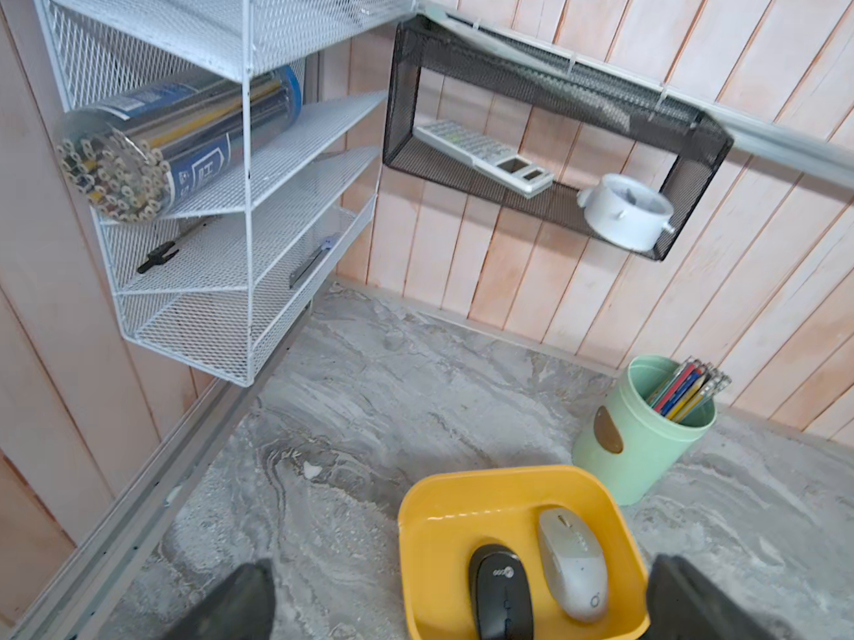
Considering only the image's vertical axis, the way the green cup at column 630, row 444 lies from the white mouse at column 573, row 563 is up.
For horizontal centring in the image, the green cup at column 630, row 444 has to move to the left.
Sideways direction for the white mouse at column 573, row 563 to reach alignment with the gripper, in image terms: left.
